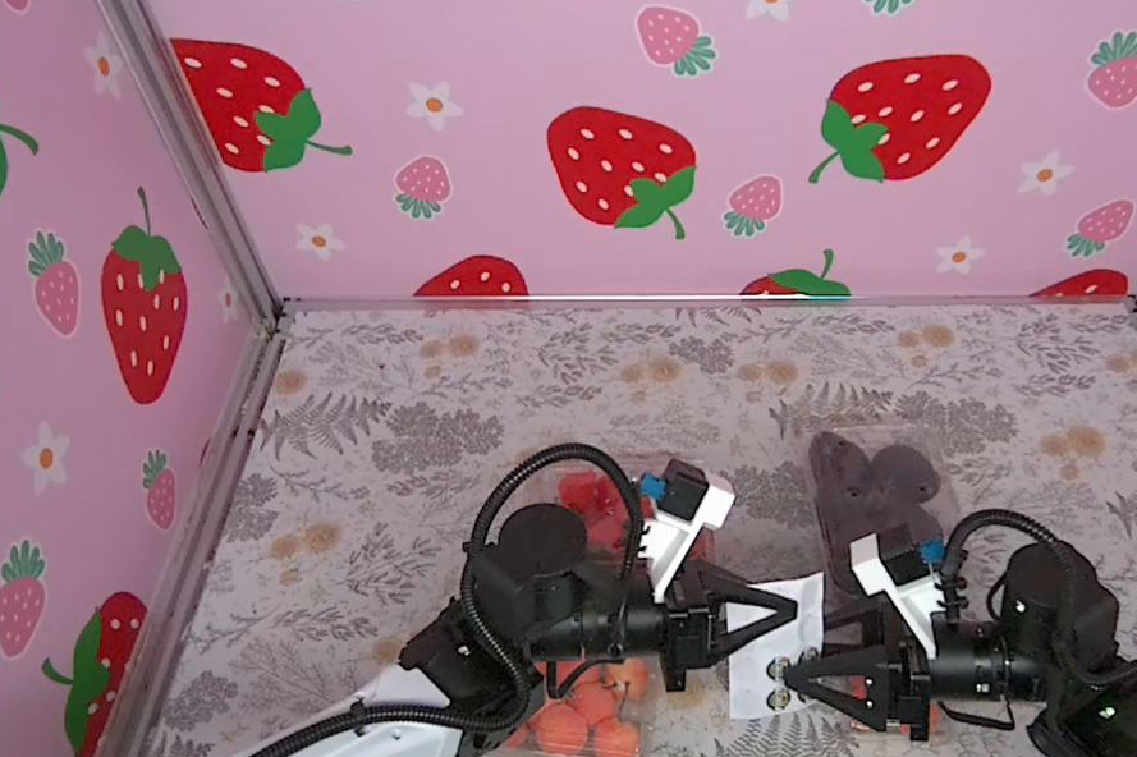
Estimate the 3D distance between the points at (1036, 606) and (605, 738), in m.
0.410
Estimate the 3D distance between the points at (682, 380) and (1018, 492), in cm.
41.4
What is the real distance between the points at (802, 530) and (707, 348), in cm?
28.9
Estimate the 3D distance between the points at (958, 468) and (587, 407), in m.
0.442
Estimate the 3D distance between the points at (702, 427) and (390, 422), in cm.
37.4
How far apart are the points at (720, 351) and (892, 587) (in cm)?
58.3
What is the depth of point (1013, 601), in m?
0.624
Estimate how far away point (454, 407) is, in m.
1.130
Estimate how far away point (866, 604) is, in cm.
71.5
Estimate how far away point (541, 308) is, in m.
1.241
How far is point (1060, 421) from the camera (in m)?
1.125
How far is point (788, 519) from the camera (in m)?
1.034
